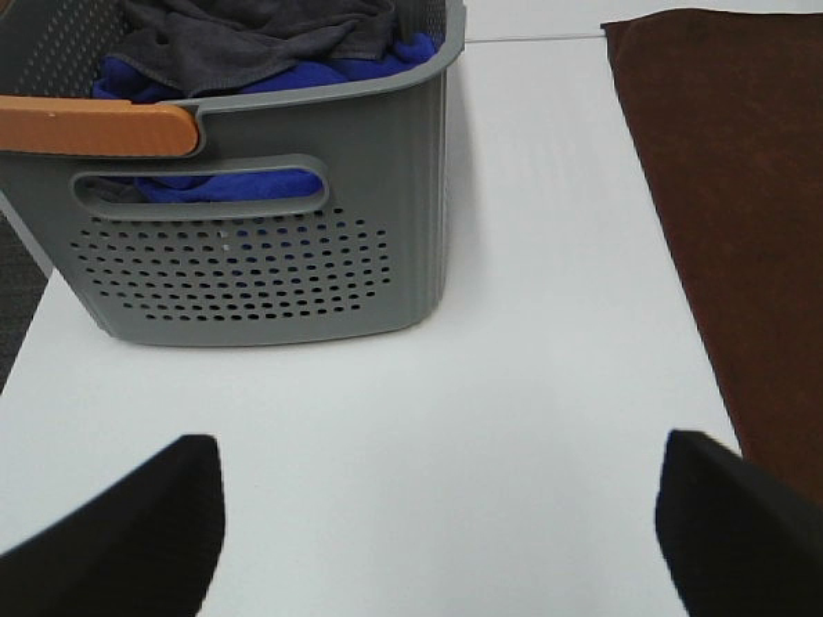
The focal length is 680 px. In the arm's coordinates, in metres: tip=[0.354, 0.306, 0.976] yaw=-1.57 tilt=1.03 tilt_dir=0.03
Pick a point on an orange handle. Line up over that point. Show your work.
Orange handle: at (97, 126)
Spot straight below the gripper: below the picture
Gap right in the picture ≈ -0.147 m
Gap up in the picture ≈ 0.192 m
Picture right, in the arm's axes = (cos(yaw), sin(yaw)) = (cos(-1.57), sin(-1.57)) = (0.001, -1.000)
Picture up, in the arm's axes = (-sin(yaw), cos(yaw)) = (1.000, 0.001)
Move = gap right × picture right + gap up × picture up = -0.147 × (0.001, -1.000) + 0.192 × (1.000, 0.001) = (0.192, 0.147) m
Goal = tip + move = (0.354, 0.306) + (0.192, 0.147) = (0.546, 0.453) m
Distance to move = √(0.192² + 0.147²) = 0.242 m
Lined up before moving (within 0.02 m)? 0.242 ≥ 0.02, so no
